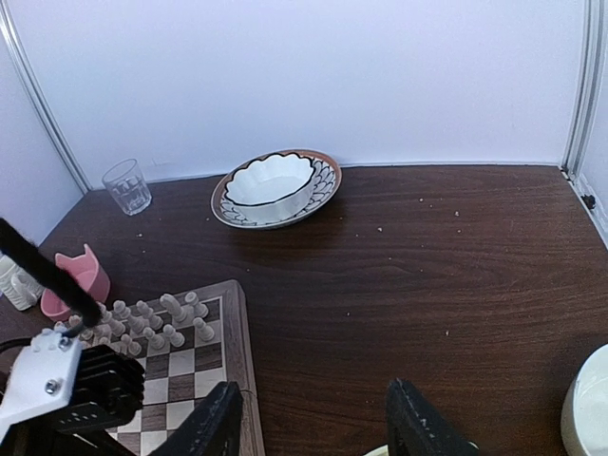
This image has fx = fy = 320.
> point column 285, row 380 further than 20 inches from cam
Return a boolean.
false
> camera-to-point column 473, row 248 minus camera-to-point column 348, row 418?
The offset in depth of point column 473, row 248 relative to point column 348, row 418 is 5 inches.
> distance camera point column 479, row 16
The depth of point column 479, row 16 is 14 inches.
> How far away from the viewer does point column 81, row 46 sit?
The distance from the camera to point column 81, row 46 is 20 inches.
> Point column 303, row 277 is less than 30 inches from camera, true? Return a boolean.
true
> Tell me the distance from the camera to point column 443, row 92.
The picture puts point column 443, row 92 at a depth of 18 inches.
